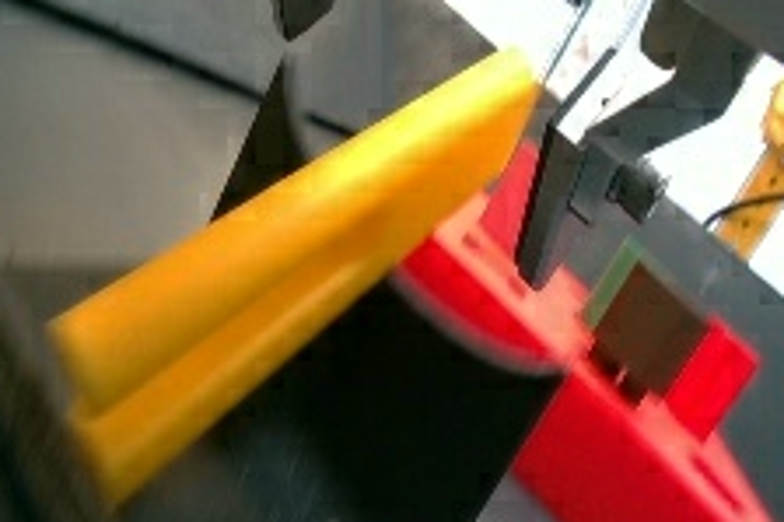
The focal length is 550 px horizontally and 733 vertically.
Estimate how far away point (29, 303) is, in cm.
14.2
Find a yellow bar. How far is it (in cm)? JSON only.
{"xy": [407, 173], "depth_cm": 13.5}
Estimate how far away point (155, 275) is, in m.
0.105
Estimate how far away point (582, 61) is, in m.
0.622
